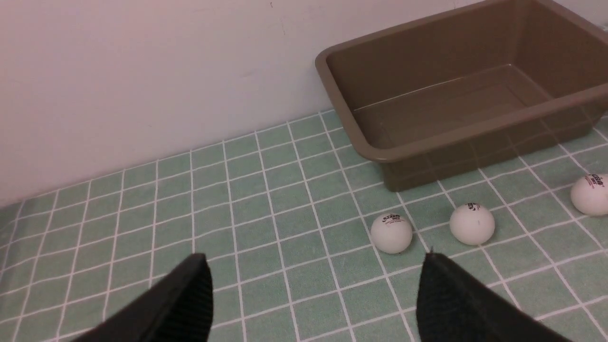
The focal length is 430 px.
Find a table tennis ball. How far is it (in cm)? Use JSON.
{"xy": [391, 228], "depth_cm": 40.9}
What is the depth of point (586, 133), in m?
0.48
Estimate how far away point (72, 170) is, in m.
0.60
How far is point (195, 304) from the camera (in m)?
0.10
